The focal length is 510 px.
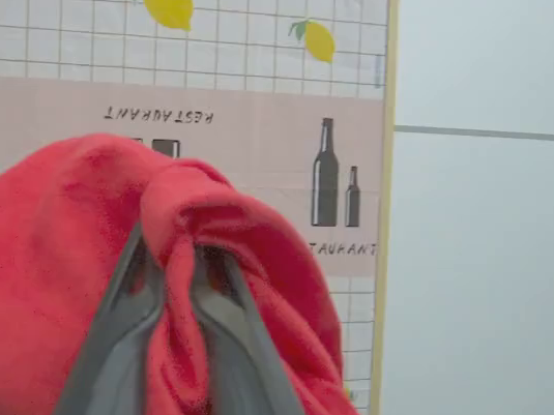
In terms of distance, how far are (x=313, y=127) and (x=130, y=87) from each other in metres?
0.30

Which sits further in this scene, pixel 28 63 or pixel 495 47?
pixel 495 47

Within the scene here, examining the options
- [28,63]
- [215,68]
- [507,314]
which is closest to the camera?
[28,63]

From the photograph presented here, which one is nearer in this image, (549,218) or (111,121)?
(111,121)

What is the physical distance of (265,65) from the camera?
2.728 feet

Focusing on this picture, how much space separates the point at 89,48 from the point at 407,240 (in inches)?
27.55

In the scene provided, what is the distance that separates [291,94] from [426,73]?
328 millimetres

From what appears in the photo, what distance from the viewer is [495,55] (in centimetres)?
109.1

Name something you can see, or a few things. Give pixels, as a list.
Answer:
- garment [9,328]

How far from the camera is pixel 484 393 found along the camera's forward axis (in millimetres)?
1168

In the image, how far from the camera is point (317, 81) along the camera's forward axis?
86.2cm

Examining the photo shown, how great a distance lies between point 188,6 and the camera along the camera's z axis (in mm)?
782

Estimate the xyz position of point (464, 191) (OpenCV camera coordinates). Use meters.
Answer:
(0.356, -0.032, 1.110)

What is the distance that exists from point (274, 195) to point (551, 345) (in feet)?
2.43

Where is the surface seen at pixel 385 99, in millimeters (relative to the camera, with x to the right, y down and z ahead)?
(173, -180, 906)

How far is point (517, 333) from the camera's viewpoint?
3.866 feet

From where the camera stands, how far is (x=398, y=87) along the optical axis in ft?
3.37

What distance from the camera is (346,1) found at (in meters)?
0.88
